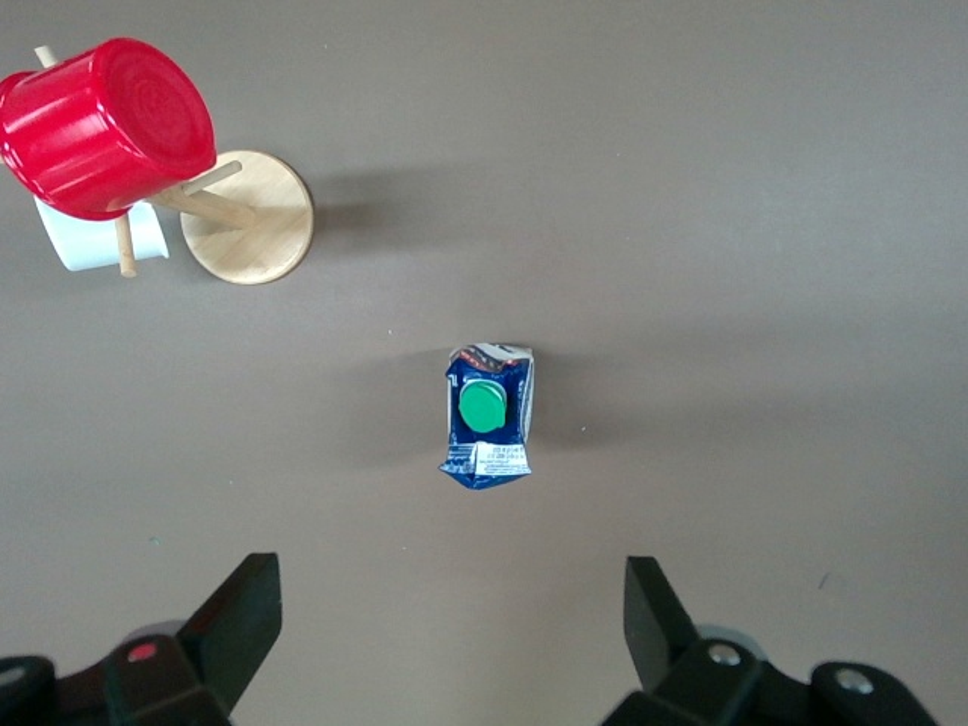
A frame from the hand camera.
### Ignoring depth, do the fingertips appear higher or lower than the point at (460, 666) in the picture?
higher

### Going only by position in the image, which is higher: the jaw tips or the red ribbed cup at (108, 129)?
the red ribbed cup at (108, 129)

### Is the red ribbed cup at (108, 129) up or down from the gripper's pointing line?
up

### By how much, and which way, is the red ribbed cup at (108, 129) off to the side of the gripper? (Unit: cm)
16.2 cm to the left

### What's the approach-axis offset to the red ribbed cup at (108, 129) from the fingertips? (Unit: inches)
4.4 in

